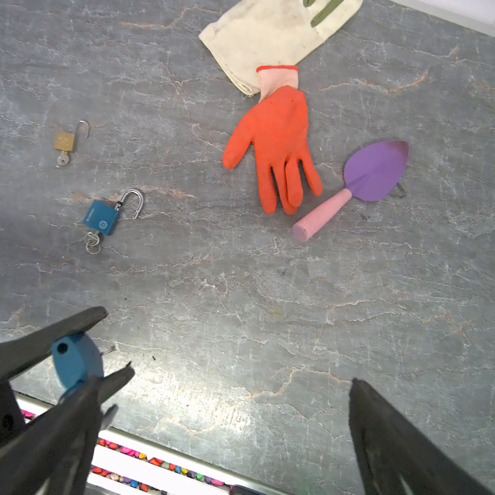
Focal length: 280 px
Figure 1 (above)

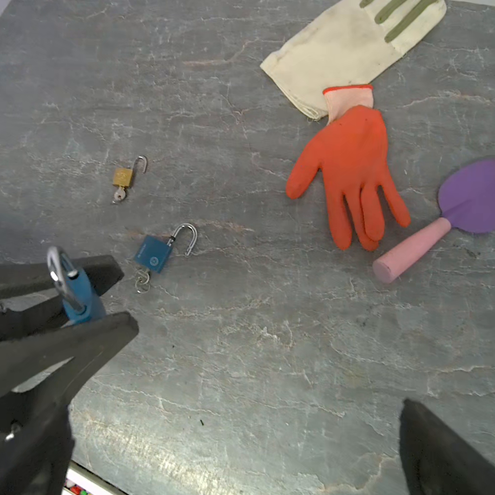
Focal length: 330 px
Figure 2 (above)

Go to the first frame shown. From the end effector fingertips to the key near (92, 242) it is 34.3 centimetres.
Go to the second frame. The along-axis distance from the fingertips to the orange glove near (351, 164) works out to 33.3 centimetres.
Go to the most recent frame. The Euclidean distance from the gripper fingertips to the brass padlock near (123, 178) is 41.9 centimetres.
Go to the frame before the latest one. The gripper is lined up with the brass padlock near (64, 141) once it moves 22.2 centimetres left and 2.5 centimetres up.
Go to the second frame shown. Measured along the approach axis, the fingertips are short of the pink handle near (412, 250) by 24.5 centimetres.
